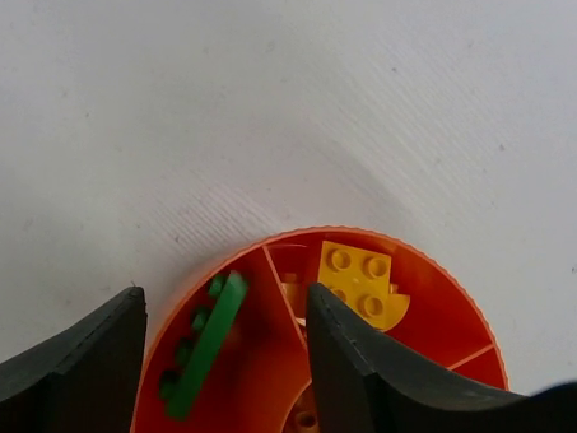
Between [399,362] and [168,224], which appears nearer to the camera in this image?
[399,362]

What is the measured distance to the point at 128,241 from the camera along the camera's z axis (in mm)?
258

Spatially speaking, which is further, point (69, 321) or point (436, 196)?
point (436, 196)

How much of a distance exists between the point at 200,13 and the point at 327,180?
11.8 cm

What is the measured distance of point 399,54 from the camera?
0.316 metres

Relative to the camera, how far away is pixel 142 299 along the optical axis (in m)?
0.137

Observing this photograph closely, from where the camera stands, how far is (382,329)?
210 mm

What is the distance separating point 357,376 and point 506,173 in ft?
0.931

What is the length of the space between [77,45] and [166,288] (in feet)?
0.451

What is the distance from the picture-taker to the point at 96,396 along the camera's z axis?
9.3 centimetres

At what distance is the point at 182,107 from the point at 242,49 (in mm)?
49

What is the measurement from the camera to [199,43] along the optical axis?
27.9cm

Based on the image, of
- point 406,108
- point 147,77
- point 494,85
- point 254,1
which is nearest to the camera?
point 147,77

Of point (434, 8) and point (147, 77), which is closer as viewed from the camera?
point (147, 77)

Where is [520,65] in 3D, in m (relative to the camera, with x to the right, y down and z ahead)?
(0.150, -0.098, 0.342)

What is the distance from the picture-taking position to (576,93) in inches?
13.94

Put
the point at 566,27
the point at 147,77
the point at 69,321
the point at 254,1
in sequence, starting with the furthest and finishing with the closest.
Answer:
the point at 566,27
the point at 254,1
the point at 147,77
the point at 69,321

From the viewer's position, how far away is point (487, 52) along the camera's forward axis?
33.6cm

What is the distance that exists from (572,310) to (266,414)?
25.1cm

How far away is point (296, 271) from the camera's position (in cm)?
20.6

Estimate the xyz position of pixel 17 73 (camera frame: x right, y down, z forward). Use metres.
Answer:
(-0.140, -0.074, 0.249)

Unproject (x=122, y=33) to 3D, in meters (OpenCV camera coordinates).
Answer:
(-0.090, -0.099, 0.267)

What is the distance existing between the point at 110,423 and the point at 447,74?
0.961 ft
